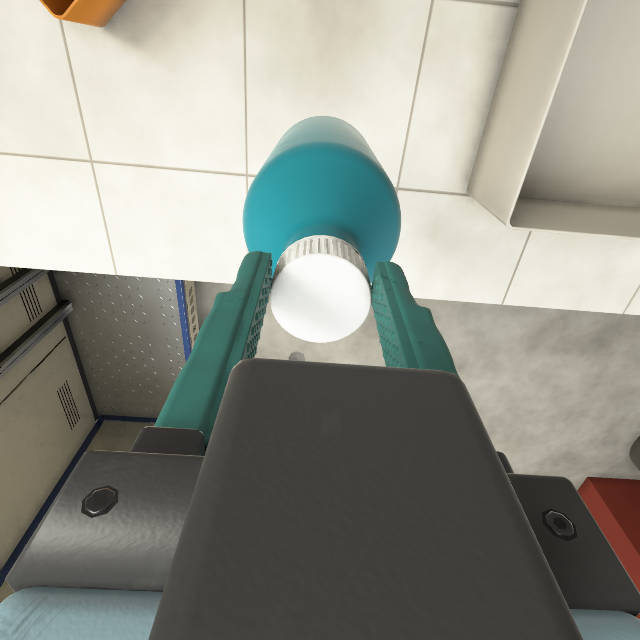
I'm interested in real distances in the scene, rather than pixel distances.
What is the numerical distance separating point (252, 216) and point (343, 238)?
6.6 cm

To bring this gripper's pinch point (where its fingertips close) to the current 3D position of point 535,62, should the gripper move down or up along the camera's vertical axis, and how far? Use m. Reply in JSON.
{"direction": "up", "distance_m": 0.251}

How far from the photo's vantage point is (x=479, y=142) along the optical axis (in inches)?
21.05

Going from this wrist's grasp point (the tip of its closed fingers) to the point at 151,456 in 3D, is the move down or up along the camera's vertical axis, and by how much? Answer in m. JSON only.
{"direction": "down", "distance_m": 0.042}

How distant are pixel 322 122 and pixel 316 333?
20.5 cm

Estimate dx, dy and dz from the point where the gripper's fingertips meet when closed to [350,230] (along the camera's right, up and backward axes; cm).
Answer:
(1.5, 2.6, -3.0)

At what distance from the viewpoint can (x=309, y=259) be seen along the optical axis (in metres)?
0.154

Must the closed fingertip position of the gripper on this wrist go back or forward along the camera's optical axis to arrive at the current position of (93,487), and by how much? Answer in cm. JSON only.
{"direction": "back", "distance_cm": 11.1}

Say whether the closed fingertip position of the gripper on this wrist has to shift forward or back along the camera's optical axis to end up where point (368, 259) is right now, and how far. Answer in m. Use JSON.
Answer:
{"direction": "forward", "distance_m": 0.048}

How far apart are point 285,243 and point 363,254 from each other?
4.2cm

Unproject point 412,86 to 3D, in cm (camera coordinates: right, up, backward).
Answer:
(11.9, 30.2, -49.9)

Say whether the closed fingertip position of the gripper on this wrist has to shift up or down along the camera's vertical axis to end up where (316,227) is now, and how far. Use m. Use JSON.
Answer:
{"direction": "up", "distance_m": 0.025}

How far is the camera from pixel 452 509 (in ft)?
0.114

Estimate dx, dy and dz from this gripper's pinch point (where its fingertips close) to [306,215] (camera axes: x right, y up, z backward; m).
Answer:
(-0.008, 0.033, -0.029)

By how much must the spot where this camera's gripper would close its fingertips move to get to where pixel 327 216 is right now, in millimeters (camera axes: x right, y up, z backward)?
(3, 33, -28)

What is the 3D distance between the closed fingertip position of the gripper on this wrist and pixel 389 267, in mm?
29

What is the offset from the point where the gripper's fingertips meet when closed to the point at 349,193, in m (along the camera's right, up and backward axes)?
(0.014, 0.047, -0.036)

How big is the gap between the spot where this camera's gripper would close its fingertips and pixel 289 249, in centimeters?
1.8

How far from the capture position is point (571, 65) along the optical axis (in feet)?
1.585

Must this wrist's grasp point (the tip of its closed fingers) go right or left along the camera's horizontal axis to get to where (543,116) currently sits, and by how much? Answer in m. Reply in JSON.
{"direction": "right", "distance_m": 0.222}
